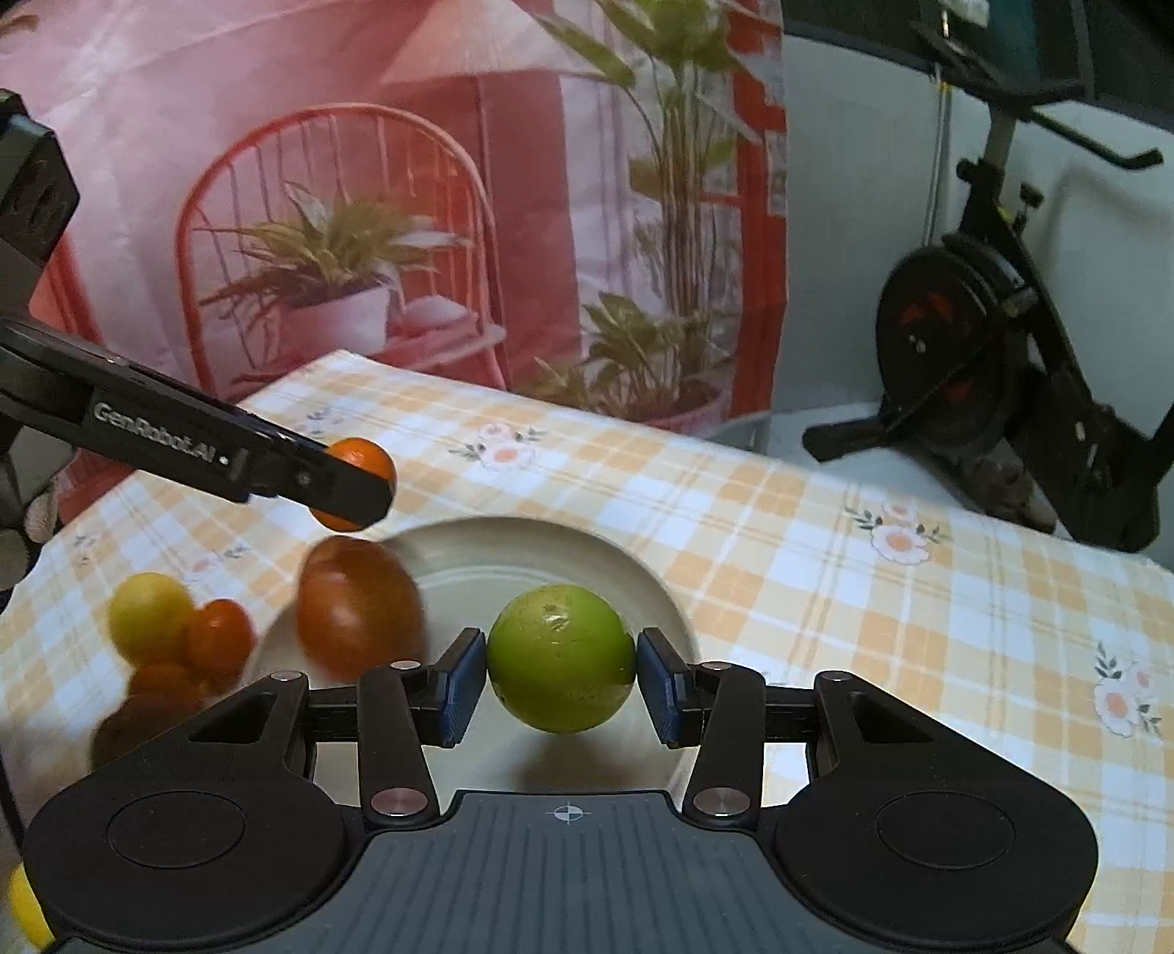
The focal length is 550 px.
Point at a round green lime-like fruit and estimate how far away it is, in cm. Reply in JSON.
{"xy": [562, 657], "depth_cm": 12.8}
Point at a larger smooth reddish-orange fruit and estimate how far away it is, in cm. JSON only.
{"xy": [356, 606], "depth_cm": 20.8}
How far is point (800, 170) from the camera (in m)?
0.993
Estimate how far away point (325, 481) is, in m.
0.165
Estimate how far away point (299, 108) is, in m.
0.452
